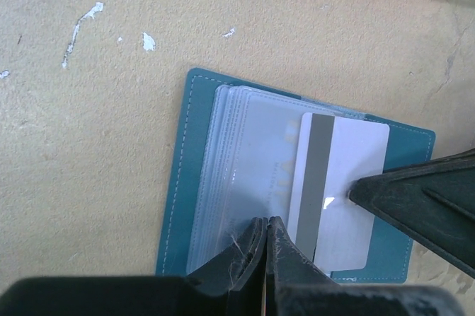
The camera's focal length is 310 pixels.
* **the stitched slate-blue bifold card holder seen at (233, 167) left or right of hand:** left
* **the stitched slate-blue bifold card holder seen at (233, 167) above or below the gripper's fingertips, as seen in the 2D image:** above
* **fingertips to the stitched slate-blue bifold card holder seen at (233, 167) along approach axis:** 0.8 inches
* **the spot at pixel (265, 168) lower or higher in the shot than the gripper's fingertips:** higher
